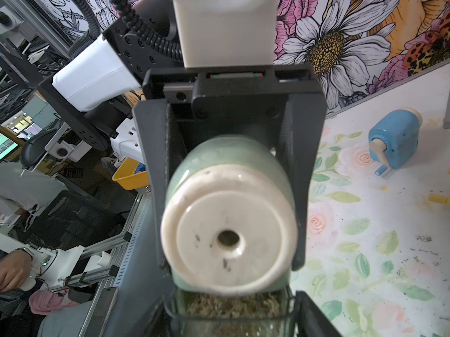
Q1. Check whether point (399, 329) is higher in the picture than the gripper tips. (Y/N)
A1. N.

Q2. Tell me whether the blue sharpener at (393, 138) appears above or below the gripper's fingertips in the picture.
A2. The blue sharpener at (393, 138) appears above the gripper's fingertips in the picture.

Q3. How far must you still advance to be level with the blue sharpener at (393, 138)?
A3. 27.9 cm along the approach axis.

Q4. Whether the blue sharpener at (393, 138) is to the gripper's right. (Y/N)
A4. Y

